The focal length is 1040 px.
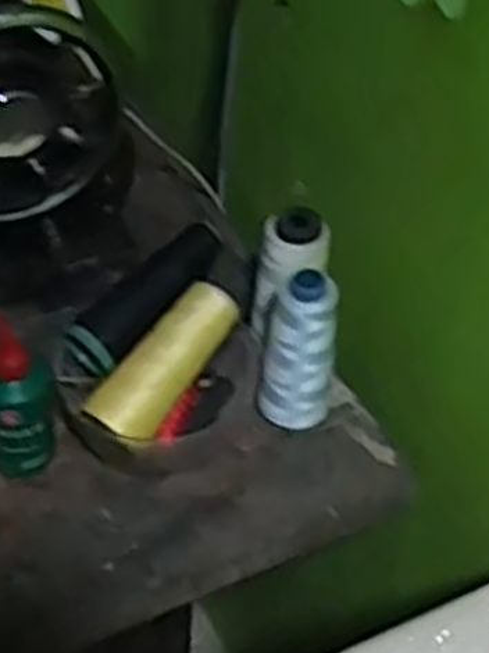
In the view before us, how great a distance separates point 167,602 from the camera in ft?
1.950

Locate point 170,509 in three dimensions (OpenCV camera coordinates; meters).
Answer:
(-0.044, 0.109, 0.622)

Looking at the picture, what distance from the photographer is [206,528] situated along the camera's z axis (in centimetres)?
61.6

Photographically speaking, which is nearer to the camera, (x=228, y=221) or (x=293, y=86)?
(x=293, y=86)

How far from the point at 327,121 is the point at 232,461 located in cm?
25.3

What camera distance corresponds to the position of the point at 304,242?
24.91 inches

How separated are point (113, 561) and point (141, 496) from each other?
0.144ft

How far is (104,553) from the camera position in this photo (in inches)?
23.68

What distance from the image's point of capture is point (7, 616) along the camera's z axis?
57.9cm

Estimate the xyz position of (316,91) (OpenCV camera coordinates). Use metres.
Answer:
(0.050, -0.165, 0.724)

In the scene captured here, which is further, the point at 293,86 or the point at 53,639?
the point at 293,86

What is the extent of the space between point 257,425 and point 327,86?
0.239 m

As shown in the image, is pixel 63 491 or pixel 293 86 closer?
pixel 63 491

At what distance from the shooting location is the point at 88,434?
604mm

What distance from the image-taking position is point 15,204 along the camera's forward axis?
0.639 metres

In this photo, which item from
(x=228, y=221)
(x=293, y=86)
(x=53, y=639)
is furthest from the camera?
(x=228, y=221)

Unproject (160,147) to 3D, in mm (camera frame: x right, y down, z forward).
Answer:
(-64, -136, 789)

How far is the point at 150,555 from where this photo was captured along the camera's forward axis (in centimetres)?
60.3

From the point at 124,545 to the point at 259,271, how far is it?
18.9 cm

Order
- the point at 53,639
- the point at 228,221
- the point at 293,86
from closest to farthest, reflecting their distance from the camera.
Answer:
1. the point at 53,639
2. the point at 293,86
3. the point at 228,221

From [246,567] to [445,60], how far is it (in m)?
0.312

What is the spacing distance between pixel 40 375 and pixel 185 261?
0.124 m

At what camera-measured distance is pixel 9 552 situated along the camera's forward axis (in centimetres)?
60.1
